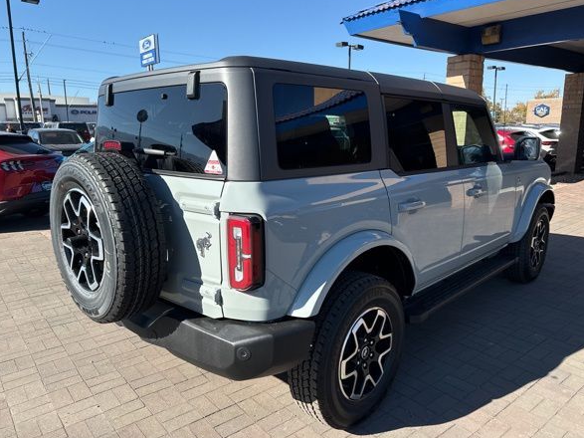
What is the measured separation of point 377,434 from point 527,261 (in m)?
2.99

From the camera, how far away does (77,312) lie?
4.39 m

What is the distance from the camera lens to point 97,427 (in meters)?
2.70

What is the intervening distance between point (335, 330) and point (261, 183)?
0.86m

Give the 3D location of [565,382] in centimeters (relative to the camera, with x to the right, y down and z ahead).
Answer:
(185, 111, 311)

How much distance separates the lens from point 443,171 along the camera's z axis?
131 inches

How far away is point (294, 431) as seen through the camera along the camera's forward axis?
2.66 m

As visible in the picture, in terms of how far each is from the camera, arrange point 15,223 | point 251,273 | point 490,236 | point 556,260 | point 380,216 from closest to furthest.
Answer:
point 251,273
point 380,216
point 490,236
point 556,260
point 15,223

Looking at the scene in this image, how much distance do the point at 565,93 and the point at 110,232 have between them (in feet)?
53.4

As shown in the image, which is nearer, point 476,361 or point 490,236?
point 476,361

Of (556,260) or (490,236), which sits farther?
(556,260)

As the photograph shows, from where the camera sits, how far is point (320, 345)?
7.87ft

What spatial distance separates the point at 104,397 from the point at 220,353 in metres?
1.26

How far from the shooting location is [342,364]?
2.56 metres

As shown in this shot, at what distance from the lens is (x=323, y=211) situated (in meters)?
2.39

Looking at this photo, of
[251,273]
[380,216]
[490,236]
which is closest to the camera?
[251,273]

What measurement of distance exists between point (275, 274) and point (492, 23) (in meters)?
10.3

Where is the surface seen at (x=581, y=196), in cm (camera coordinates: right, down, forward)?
(666, -52, 1062)

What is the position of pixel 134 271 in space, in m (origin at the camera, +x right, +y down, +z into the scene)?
(-0.77, 0.26, 2.29)

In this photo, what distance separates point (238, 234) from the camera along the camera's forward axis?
215cm

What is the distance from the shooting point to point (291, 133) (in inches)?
92.9

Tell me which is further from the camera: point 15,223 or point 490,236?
point 15,223

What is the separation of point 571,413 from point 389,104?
7.20 ft
